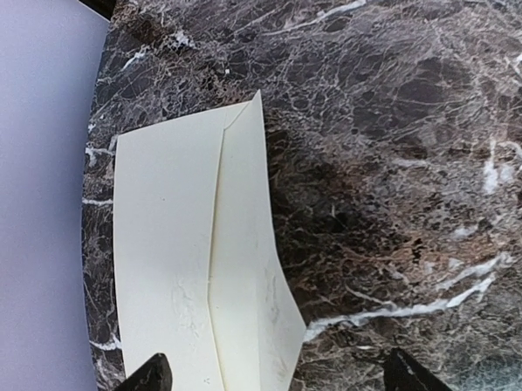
Operator: Distance between end-effector fingertips and the envelope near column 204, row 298?
[a] 167 millimetres
[b] 79 millimetres
Robot: b
